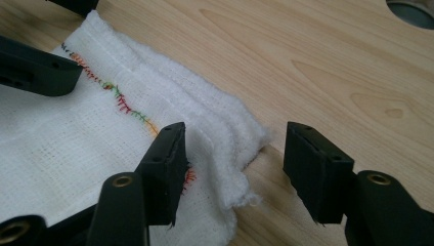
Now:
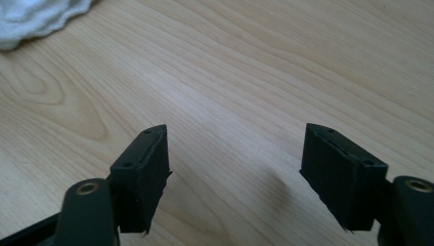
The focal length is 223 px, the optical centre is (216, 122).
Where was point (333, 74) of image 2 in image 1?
out of view
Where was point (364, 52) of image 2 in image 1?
out of view
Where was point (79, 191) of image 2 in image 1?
on the gripper
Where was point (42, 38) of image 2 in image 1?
out of view
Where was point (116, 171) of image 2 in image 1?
on the gripper
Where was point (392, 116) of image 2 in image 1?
out of view
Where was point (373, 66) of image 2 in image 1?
out of view
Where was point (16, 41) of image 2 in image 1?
out of view
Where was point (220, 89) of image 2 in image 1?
out of view
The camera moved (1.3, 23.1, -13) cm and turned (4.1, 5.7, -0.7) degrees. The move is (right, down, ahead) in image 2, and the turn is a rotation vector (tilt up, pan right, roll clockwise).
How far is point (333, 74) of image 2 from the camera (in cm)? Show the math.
Same point in image 1: out of view, so can't triangulate
Estimated depth ≈ 15.8 cm
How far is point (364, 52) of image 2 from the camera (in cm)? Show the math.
Same point in image 1: out of view, so can't triangulate
Estimated depth ≈ 17.2 cm
